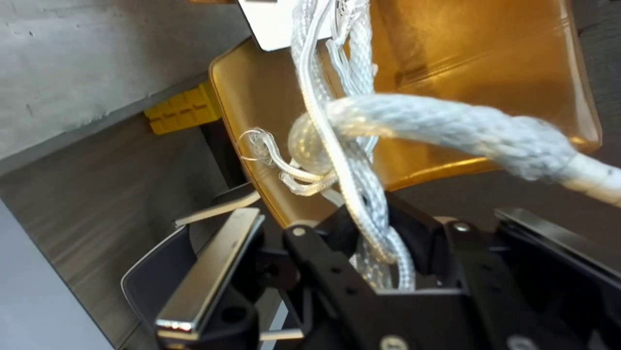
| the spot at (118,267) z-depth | 127.6 centimetres |
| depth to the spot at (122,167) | 133.5 centimetres |
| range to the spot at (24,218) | 104.7 centimetres |
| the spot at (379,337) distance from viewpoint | 7.4 centimetres |
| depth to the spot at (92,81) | 59.2 centimetres |
